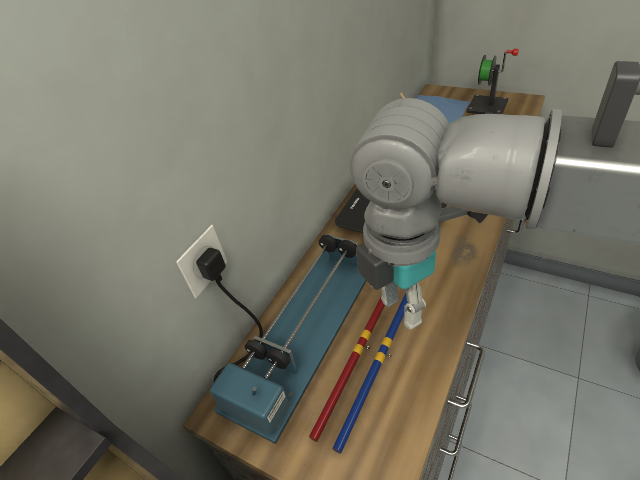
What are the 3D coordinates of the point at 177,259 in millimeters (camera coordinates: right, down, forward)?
(-198, 27, 603)

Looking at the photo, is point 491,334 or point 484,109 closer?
point 484,109

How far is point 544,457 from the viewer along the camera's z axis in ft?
4.341

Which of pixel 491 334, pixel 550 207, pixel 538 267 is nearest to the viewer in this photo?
pixel 550 207

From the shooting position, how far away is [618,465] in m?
1.283

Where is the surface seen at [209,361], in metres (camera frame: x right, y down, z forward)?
(-0.187, 0.205, 0.733)

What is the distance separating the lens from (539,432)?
1376 mm

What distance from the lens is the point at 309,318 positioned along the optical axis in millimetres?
811

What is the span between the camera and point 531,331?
163.4 cm

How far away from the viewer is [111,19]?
1.427ft

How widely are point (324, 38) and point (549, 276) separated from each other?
1.473 metres

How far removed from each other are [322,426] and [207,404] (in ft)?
0.664

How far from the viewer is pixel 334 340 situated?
78.3 cm

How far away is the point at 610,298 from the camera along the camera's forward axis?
66.65 inches

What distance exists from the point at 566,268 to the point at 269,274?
142.6 centimetres

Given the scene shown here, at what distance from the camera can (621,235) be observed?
0.283 meters

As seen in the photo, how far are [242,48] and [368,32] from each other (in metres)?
0.458

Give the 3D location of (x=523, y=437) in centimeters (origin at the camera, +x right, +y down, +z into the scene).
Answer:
(64.4, 62.5, 137.1)

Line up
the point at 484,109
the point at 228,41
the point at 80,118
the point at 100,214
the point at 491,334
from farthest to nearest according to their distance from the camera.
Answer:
1. the point at 491,334
2. the point at 484,109
3. the point at 228,41
4. the point at 100,214
5. the point at 80,118

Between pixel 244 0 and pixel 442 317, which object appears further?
pixel 442 317

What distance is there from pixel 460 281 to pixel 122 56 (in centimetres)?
67.5

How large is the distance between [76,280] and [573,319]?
1.720 meters

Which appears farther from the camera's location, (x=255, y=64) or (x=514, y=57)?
(x=514, y=57)
